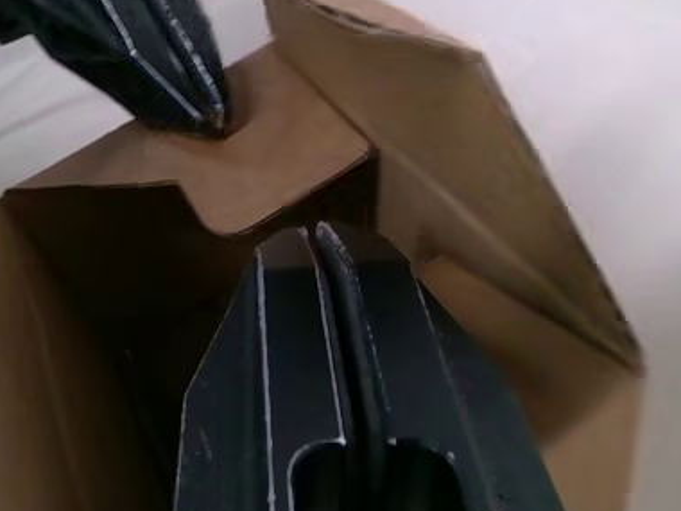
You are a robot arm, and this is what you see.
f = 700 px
The scene depth at point column 353, row 190 is 126 mm.
Seen from the camera, point column 431, row 174 lies at a depth of 104 mm.
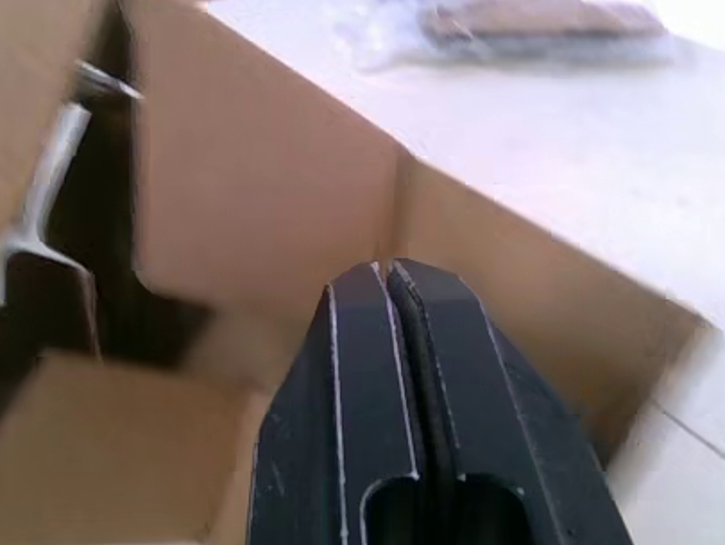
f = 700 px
The scene depth at point column 706, row 472 is 304 mm.
Seen from the camera, point column 264, row 470 lies at a depth of 64 mm.
